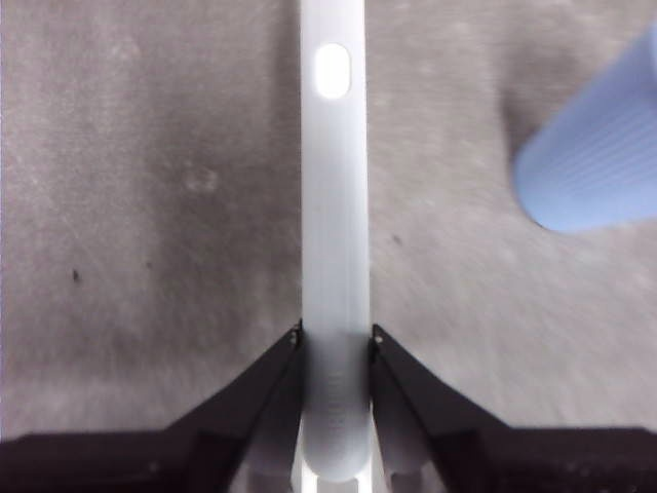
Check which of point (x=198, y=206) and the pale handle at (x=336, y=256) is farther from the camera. It would be point (x=198, y=206).
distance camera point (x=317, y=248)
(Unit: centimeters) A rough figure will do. I'd estimate 12 cm.
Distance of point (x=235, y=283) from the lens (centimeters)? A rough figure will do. It's about 21 cm away.
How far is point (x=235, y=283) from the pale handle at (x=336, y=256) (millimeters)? Estimated: 106 mm.
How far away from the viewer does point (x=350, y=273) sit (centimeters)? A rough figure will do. Point (x=350, y=273) sits about 12 cm away.
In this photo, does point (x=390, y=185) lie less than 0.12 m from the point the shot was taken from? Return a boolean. False
